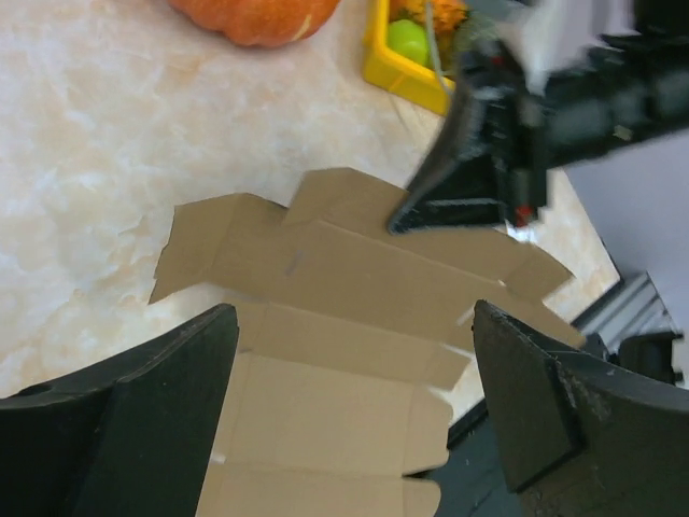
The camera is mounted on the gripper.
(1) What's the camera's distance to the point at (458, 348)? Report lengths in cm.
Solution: About 42.0 cm.
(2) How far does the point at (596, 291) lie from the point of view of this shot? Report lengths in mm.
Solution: About 646 mm.
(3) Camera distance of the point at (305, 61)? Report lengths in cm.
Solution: About 49.9 cm.
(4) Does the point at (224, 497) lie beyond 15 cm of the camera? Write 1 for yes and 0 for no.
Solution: 1
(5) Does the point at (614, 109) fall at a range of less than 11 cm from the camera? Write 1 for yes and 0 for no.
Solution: 0
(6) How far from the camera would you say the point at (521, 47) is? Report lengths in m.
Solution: About 0.204 m.
